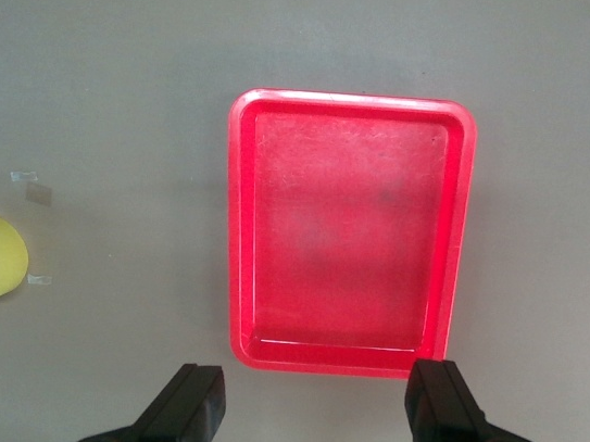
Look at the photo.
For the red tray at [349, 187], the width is 262 mm.
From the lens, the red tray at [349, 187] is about 489 mm away.
